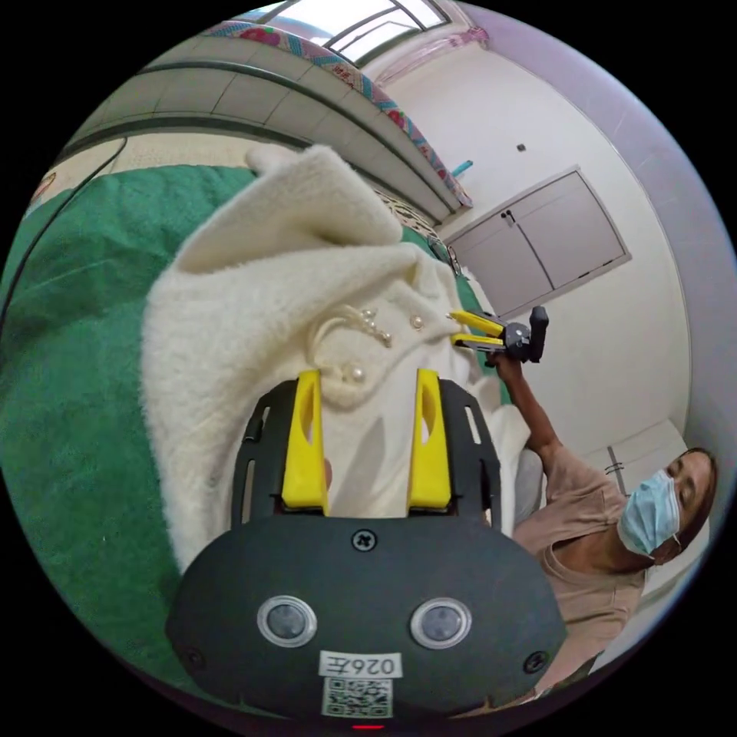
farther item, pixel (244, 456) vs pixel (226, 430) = Pixel (226, 430)
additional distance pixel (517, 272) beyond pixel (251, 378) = 160.8cm
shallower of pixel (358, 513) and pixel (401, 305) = Pixel (358, 513)
